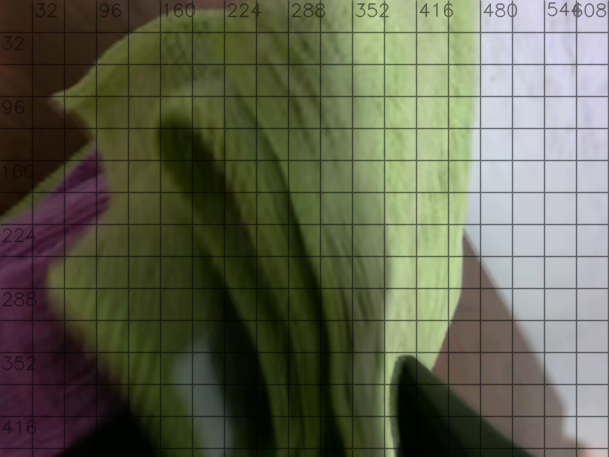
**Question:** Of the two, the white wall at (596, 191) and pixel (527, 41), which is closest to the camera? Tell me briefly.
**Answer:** Pixel (527, 41).

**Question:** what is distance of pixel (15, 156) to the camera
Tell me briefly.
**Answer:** Approximately 16.2cm.

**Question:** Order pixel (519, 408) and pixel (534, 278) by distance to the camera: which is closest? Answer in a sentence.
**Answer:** Pixel (534, 278) is the nearer one.

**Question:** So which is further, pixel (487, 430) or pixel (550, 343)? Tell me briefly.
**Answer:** Pixel (550, 343), I'd say.

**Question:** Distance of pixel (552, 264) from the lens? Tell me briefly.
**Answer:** About 55.9cm from the camera.

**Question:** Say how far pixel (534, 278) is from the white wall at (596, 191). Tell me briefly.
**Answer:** Approximately 20.7cm.

